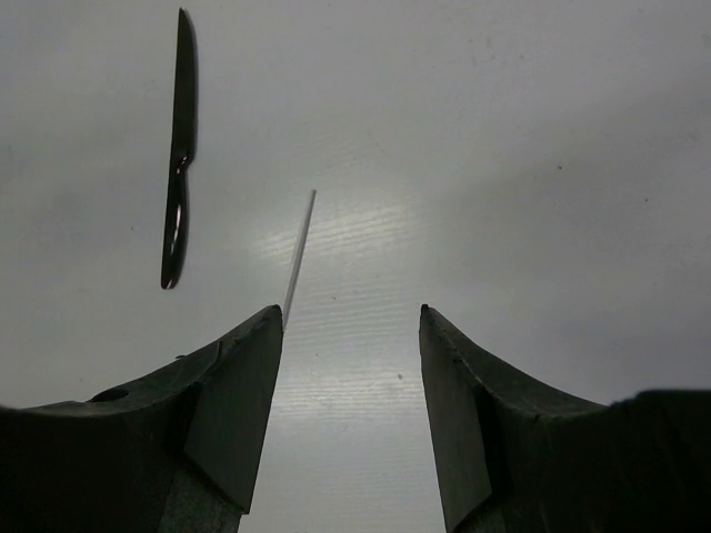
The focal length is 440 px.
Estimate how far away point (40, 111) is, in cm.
38.3
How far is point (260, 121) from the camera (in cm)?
31.4
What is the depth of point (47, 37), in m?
0.38
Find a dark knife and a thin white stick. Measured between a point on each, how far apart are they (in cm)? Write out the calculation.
Dark knife: pixel (186, 69), depth: about 33.0 cm
Thin white stick: pixel (300, 249), depth: about 30.6 cm
Gap in the image plane: about 16.6 cm
Depth gap = 33.0 - 30.6 = 2.4 cm
Distance = sqrt(gap in the image plane^2 + depth gap^2) = sqrt(16.6^2 + 2.4^2) = 16.8 cm
